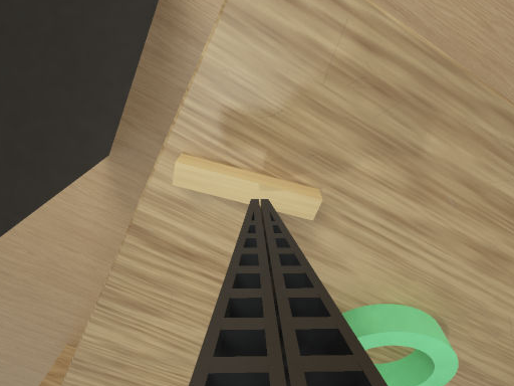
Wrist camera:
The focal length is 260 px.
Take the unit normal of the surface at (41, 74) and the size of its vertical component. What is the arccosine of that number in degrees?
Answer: 90
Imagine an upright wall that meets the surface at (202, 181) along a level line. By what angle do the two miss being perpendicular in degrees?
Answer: 0
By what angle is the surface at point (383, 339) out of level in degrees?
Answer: 0
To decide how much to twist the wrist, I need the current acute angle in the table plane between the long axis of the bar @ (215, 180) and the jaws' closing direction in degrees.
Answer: 13
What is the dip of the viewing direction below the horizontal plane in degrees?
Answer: 58
